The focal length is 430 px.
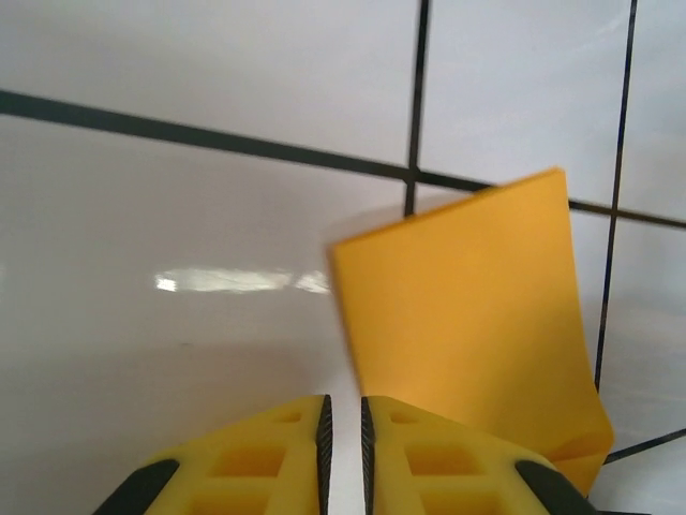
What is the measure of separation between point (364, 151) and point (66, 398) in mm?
82

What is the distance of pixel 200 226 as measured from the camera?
0.287 ft

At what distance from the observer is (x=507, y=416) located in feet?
0.457

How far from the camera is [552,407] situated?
15.1 centimetres

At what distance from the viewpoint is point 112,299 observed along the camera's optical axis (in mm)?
80

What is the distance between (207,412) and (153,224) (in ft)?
0.136

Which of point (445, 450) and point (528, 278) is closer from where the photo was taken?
point (445, 450)

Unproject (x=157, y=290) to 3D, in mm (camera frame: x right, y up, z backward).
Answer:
(-37, -6, -84)

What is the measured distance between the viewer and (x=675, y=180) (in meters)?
0.185

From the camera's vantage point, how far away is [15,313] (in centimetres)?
7.3

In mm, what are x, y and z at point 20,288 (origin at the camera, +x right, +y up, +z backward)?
(-56, -5, -73)

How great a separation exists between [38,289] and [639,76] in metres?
0.208

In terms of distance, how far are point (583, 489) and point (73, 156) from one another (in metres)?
0.191

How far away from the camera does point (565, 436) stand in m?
0.156

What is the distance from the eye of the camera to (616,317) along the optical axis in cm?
16.9

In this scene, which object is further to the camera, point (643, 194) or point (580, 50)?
point (643, 194)

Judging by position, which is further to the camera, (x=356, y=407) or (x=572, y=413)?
(x=572, y=413)

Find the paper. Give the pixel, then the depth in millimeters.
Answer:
(472,311), 128 millimeters
